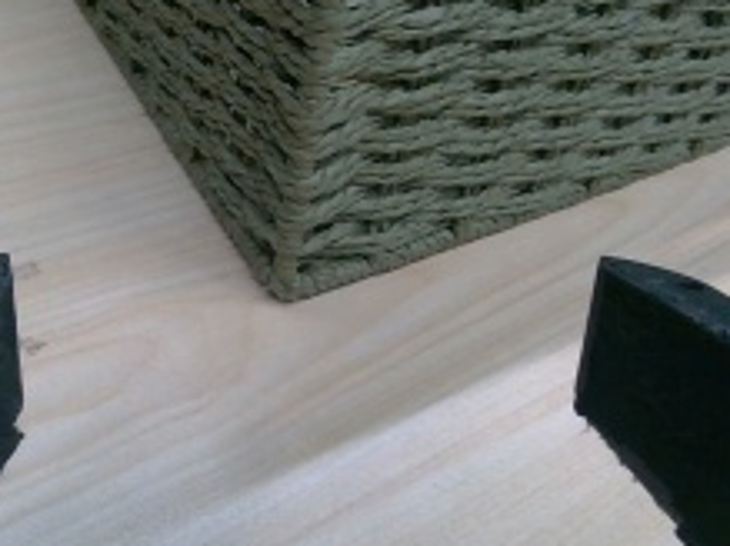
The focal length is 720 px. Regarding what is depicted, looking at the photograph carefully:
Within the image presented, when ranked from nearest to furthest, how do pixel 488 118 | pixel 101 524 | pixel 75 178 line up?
pixel 101 524 → pixel 488 118 → pixel 75 178

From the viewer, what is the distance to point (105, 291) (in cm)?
19.7

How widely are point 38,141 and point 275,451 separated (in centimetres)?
14.0

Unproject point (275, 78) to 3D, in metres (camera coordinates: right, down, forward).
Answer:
(-0.022, -0.047, 0.170)

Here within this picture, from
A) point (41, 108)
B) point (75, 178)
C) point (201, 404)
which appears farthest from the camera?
point (41, 108)

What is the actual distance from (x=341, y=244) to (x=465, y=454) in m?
0.062

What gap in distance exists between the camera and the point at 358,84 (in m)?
0.167

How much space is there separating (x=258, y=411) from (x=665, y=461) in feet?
0.361

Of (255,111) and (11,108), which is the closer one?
(255,111)

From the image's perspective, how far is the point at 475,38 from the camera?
179mm

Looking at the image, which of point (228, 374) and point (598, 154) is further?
point (598, 154)

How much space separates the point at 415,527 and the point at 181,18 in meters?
0.153

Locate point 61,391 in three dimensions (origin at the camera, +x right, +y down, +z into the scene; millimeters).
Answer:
(-77, 30, 174)

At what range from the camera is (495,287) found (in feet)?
0.741

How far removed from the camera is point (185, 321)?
0.196 meters

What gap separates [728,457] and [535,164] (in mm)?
155

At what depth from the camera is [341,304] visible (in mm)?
210

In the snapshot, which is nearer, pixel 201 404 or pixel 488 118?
pixel 201 404

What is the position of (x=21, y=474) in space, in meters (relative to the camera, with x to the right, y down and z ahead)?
(-0.079, 0.047, 0.158)

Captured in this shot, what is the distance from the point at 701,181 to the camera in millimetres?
279

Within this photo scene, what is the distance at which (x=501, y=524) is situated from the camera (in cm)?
17.5

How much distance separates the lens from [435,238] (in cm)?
22.3

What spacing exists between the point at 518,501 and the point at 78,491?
0.338ft
